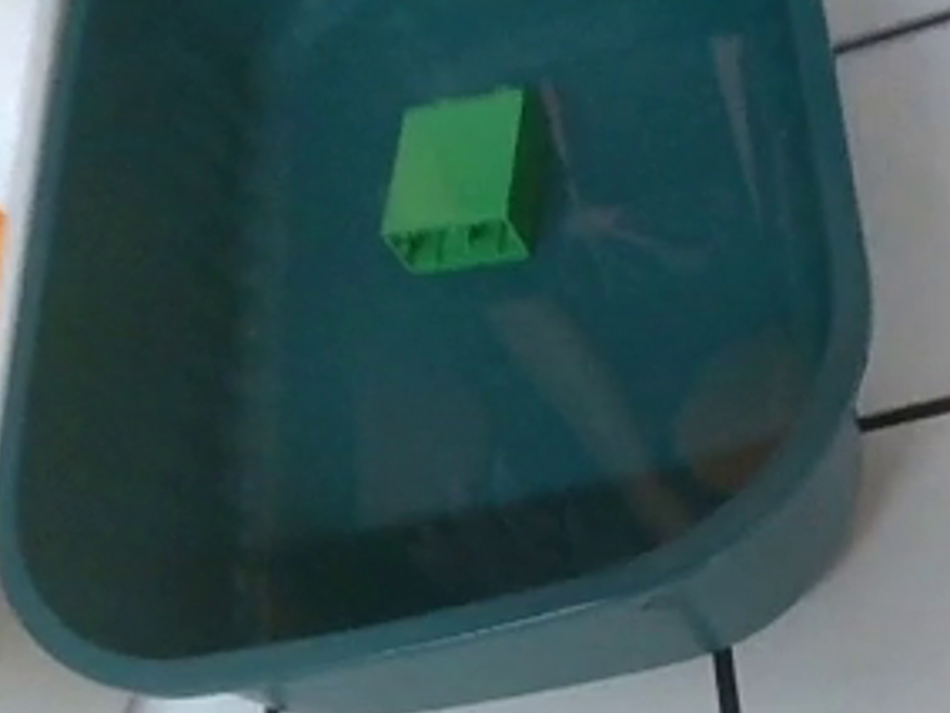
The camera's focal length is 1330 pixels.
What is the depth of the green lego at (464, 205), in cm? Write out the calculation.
Physical size ~ 4.1 cm
Endpoints: (464, 98), (464, 269)
Apparent size = 269 - 98 = 171 px
Distance from the camera = focal length * physical size / apparent size = 1330 * 4.1 / 171 = 31.9 cm
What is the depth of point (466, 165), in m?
0.306
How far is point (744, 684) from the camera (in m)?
0.253
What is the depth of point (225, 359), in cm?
31.3
